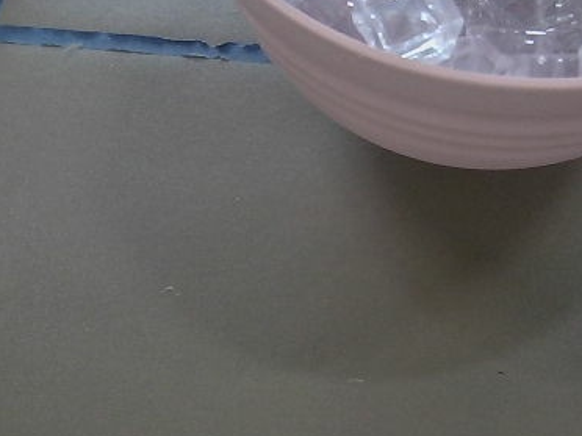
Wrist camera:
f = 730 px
<question>How far would I have to move to get from the spot at pixel (213, 296) to the spot at pixel (155, 399) in a straight line?
[1] 8.1 centimeters [2] 32.9 centimeters [3] 4.0 centimeters [4] 16.3 centimeters</question>
<answer>3</answer>
<question>What's the camera depth reading for the spot at pixel (391, 350)?
[1] 24.7 centimeters [2] 15.9 centimeters</question>
<answer>1</answer>
<question>Range to the spot at pixel (213, 296)?
[1] 14.6 centimeters [2] 26.1 centimeters</question>
<answer>2</answer>
<question>how far away is the spot at pixel (302, 310) from the spot at pixel (150, 22)
[1] 15.3 centimeters [2] 28.7 centimeters</question>
<answer>1</answer>
<question>Next, the distance between the spot at pixel (357, 211) and the spot at pixel (391, 350).
[1] 5.6 centimeters [2] 12.3 centimeters [3] 1.2 centimeters [4] 2.6 centimeters</question>
<answer>1</answer>
